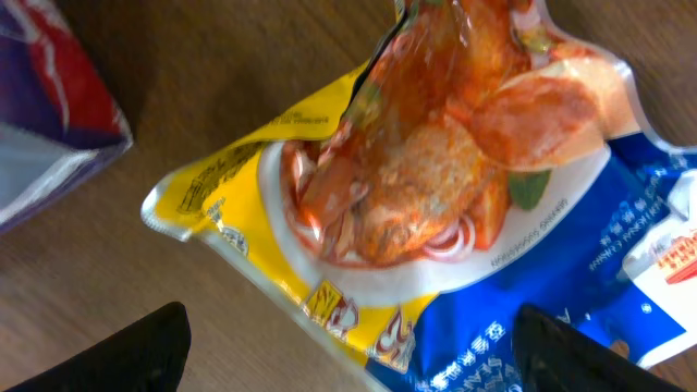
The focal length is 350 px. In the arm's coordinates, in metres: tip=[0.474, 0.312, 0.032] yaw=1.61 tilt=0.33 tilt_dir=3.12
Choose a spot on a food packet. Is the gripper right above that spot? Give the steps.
Food packet: pixel (471, 197)
Where the gripper would land: (343, 278)
Gap right in the image: about 0.041 m
Gap up in the image: about 0.032 m
Image right, in the arm's axes = (cos(yaw), sin(yaw)) = (cos(1.61), sin(1.61)) = (-0.039, 0.999)
Image up, in the arm's axes = (-sin(yaw), cos(yaw)) = (-0.999, -0.039)
Move = gap right * image right + gap up * image up = 0.041 * (-0.039, 0.999) + 0.032 * (-0.999, -0.039) = (-0.034, 0.040) m
Goal = tip + move = (0.474, 0.312) + (-0.034, 0.040) = (0.440, 0.352) m
Length of the move = sqrt((-0.034)^2 + 0.040^2) = 0.052 m
Lined up (within 0.02 m)? 0.052 >= 0.02, so no
